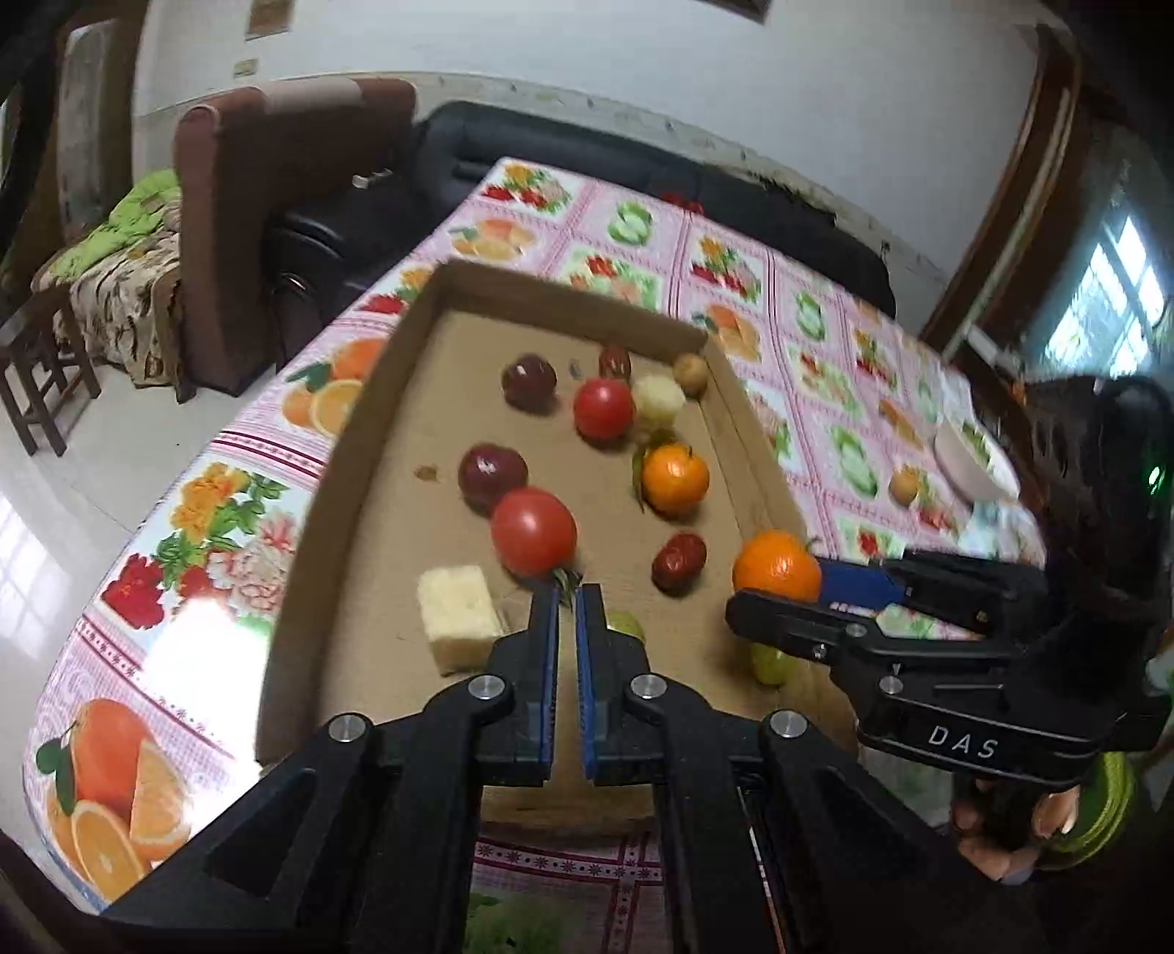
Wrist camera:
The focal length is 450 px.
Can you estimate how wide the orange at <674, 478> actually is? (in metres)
0.034 metres.

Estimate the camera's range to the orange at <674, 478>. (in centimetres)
20.6 centimetres.

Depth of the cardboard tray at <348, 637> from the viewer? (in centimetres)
14.1 centimetres.

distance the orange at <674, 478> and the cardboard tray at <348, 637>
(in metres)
0.154 metres.

